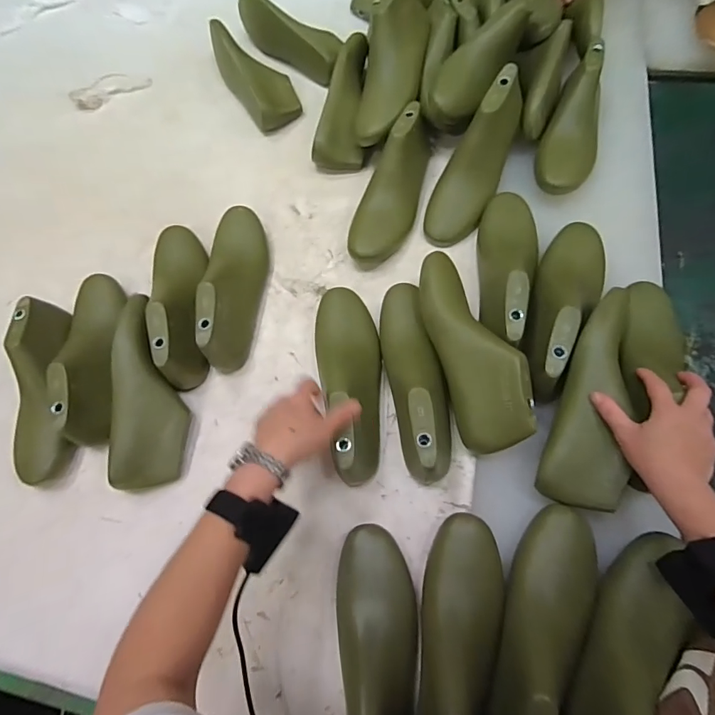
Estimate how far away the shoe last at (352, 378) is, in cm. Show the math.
Edge pixels: (340, 287), (363, 484)
Physical span ≈ 25.0 cm
Span in pixels = √((363 - 340)² + (484 - 287)²) = 198 px
Focal length ≈ 440 px
Depth = focal length × physical span / span in pixels = 440 × 25.0 / 198 = 55.6 cm
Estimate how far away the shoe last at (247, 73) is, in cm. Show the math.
Edge pixels: (211, 19), (289, 123)
Physical span ≈ 23.2 cm
Span in pixels = √((289 - 211)² + (123 - 19)²) = 130 px
Depth = focal length × physical span / span in pixels = 440 × 23.2 / 130 = 78.5 cm
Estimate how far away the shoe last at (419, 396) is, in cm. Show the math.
Edge pixels: (394, 285), (438, 480)
Physical span ≈ 24.9 cm
Span in pixels = √((438 - 394)² + (480 - 285)²) = 200 px
Depth = focal length × physical span / span in pixels = 440 × 24.9 / 200 = 54.8 cm
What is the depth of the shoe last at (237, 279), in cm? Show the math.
Edge pixels: (249, 208), (212, 366)
Physical span ≈ 23.3 cm
Span in pixels = √((249 - 212)² + (366 - 208)²) = 162 px
Depth = focal length × physical span / span in pixels = 440 × 23.3 / 162 = 63.3 cm
